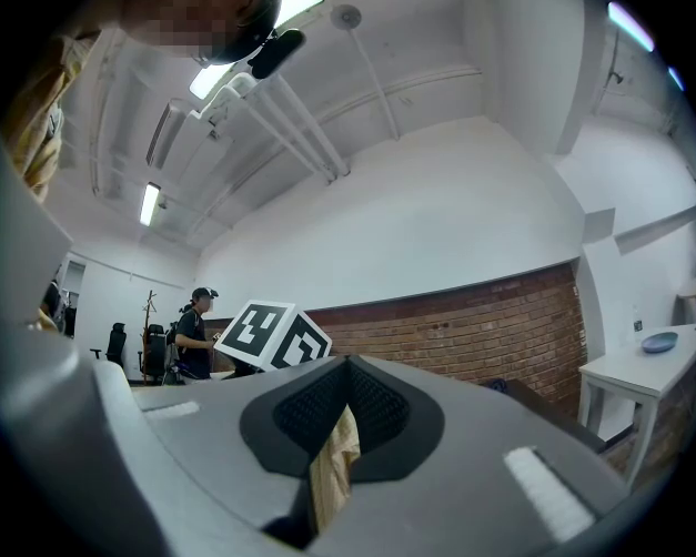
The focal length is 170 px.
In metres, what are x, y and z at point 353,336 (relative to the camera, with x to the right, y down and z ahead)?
(0.044, 0.471, 1.314)

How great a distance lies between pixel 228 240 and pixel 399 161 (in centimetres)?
295.9

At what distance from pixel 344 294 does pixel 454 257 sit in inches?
32.94

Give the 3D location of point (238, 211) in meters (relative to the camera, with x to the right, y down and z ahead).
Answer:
(-1.791, -1.085, 2.340)

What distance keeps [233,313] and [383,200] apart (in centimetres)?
227.9

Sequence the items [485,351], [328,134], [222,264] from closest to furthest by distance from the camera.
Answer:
[485,351], [328,134], [222,264]

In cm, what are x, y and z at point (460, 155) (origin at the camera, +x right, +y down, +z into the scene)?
(98.0, -107.3, 109.8)

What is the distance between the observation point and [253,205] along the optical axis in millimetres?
2280

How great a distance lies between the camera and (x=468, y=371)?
2.903ft

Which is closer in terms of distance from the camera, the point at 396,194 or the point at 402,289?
the point at 402,289

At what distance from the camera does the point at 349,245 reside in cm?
139.3

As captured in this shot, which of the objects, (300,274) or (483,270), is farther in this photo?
(300,274)

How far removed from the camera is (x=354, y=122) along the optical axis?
4.342 ft

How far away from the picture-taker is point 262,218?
7.167ft

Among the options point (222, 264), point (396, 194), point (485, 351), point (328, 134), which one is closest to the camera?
point (485, 351)

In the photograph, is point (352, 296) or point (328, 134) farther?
point (328, 134)

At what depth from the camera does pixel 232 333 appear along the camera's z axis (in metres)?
0.14

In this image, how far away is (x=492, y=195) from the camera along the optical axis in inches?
36.50

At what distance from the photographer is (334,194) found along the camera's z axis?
1.62 meters

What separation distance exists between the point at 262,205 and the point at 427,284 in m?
2.50

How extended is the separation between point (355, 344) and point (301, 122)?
2161 millimetres

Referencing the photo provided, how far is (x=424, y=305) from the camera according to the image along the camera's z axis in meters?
1.13

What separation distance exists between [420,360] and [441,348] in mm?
165
